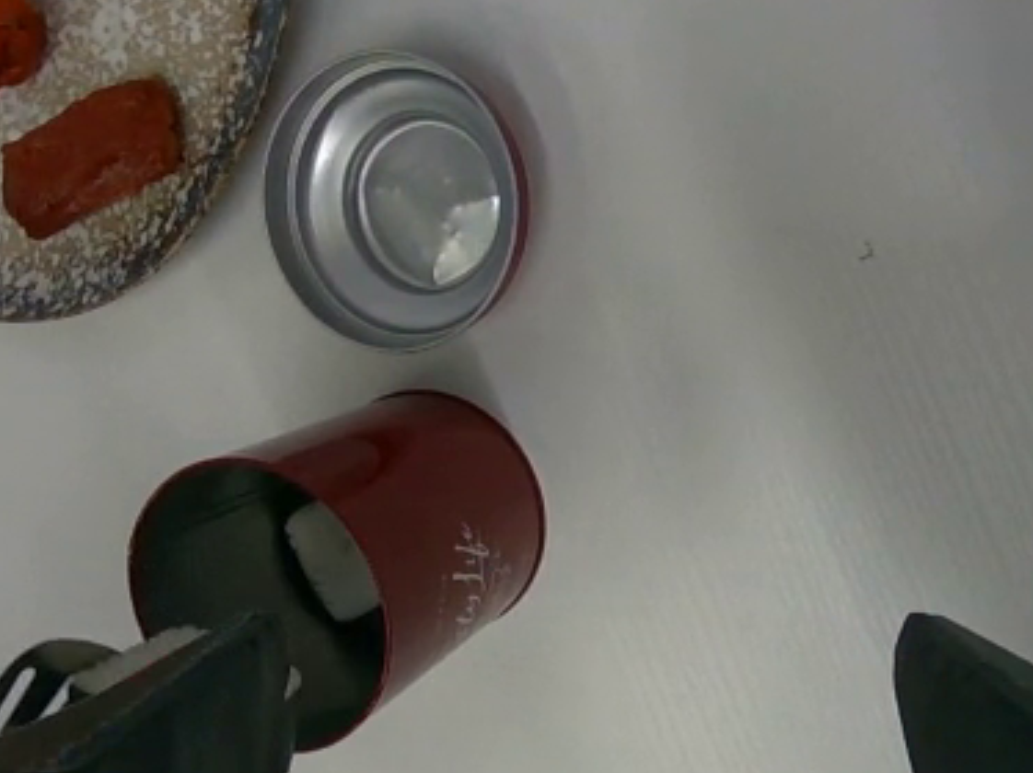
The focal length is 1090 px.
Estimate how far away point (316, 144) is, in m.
0.337
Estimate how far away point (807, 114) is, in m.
0.299
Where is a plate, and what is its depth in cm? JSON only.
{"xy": [230, 70], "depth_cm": 34.6}
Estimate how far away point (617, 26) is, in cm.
31.2
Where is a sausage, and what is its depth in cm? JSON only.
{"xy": [95, 150], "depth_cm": 35.6}
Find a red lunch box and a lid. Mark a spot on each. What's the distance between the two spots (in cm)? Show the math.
Red lunch box: at (426, 528), depth ≈ 29.5 cm
Lid: at (393, 200), depth ≈ 35.0 cm
Difference across the image ≈ 10.7 cm
Depth difference = 35.0 − 29.5 = 5.5 cm
Distance = √(difference across the image² + depth difference²) = √(10.7² + 5.5²) = 12.0 cm
